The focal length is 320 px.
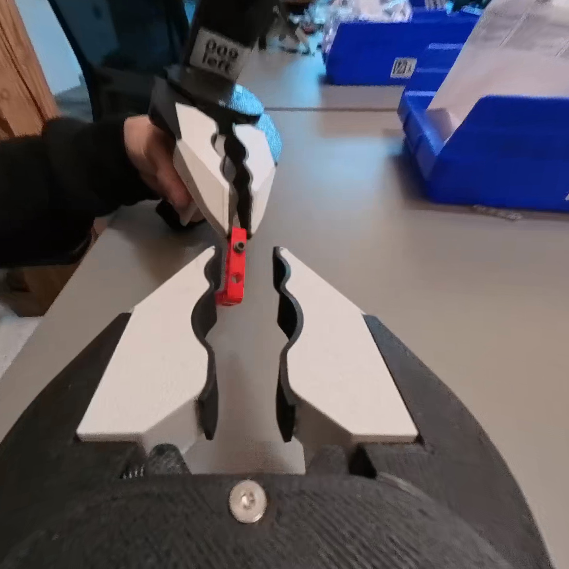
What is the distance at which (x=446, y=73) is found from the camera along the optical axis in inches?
16.98

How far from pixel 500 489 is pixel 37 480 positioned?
80mm

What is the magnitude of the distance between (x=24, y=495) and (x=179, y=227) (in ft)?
0.863

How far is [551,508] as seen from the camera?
0.536 ft

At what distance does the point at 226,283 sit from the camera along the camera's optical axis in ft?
0.511

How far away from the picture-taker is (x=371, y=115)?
0.535 metres

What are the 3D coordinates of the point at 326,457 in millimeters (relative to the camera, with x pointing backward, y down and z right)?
(-60, 32, 7)

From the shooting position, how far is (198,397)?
0.224 ft

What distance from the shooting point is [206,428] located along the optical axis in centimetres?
7.6

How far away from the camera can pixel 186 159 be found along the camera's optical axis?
170 millimetres

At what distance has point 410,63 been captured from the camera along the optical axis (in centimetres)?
63.2

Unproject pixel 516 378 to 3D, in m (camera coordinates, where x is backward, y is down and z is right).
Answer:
(-0.211, 0.056, 0.135)

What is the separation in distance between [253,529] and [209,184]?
0.152m

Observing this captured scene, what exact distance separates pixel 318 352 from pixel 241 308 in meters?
0.154

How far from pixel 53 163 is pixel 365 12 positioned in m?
0.694

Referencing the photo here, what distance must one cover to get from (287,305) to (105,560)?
0.073 meters

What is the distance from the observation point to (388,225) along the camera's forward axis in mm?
316

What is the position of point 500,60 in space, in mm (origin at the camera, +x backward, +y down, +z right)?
(-367, -238, 223)
